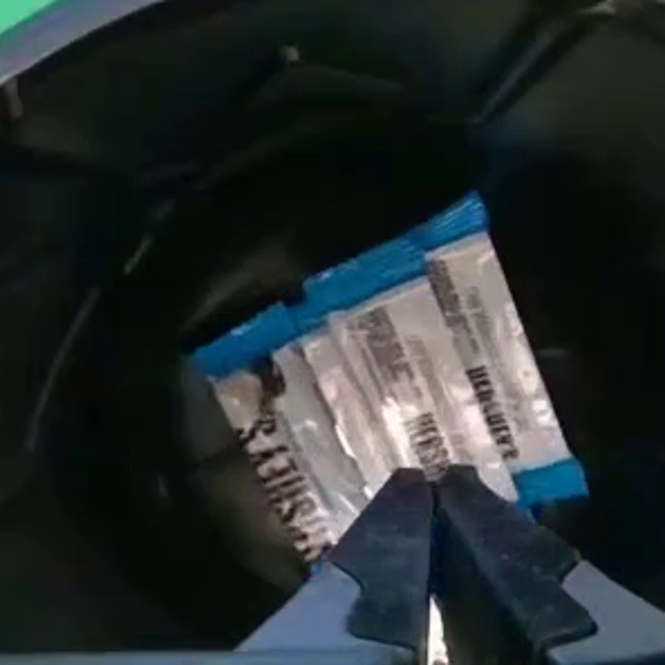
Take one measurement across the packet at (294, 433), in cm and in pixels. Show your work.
Real size: about 2.7 cm
Endpoints: (249, 457), (330, 414)
Apparent size = sqrt((330 - 249)^2 + (457 - 414)^2) = 92 px
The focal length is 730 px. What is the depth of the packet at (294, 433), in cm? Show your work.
Distance = focal length * real size / apparent size = 730 * 2.7 / 92 = 21.4 cm
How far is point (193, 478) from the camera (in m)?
0.209
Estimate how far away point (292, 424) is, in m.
0.212
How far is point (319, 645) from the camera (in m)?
0.057
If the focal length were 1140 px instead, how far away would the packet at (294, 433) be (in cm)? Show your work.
Distance = focal length * real size / apparent size = 1140 * 2.7 / 92 = 33.5 cm
